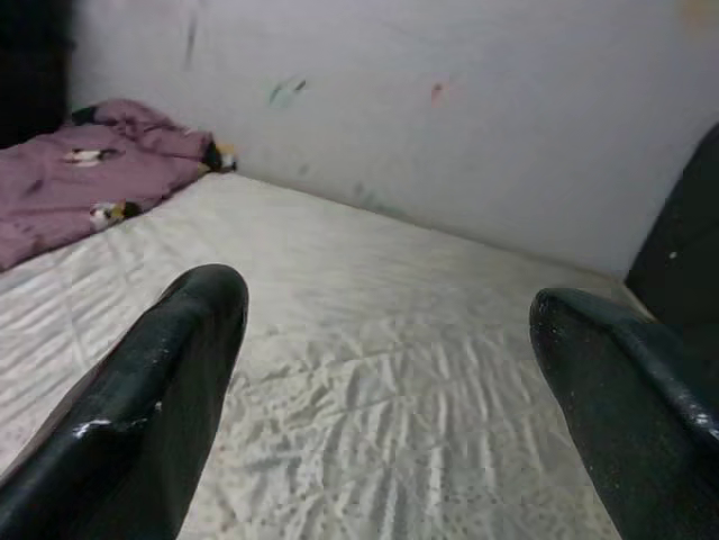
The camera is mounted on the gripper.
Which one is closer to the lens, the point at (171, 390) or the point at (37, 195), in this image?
The point at (171, 390)
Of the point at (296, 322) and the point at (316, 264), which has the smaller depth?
The point at (296, 322)
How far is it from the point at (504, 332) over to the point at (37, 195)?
101.4 cm
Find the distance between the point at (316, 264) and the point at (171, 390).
94.6 cm
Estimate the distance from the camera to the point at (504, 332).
93.9 cm
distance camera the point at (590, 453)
8.1 cm
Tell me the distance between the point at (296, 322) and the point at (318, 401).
18.9 cm
